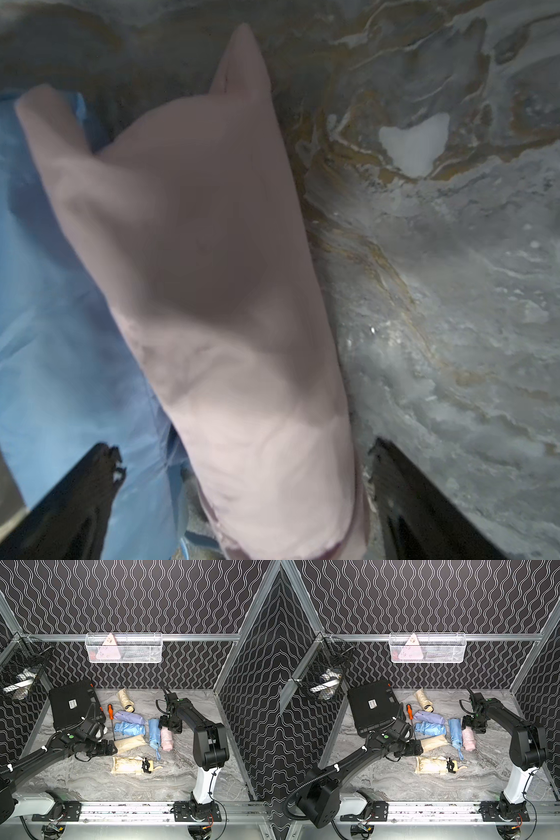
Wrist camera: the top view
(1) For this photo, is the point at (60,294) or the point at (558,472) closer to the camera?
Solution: point at (60,294)
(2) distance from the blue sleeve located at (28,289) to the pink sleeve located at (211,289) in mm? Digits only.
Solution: 52
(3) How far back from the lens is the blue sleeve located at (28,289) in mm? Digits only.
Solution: 86
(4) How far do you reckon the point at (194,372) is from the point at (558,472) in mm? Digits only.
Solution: 177
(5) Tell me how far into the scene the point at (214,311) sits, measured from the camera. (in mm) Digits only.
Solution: 81
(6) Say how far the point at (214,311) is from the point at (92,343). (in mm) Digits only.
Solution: 44
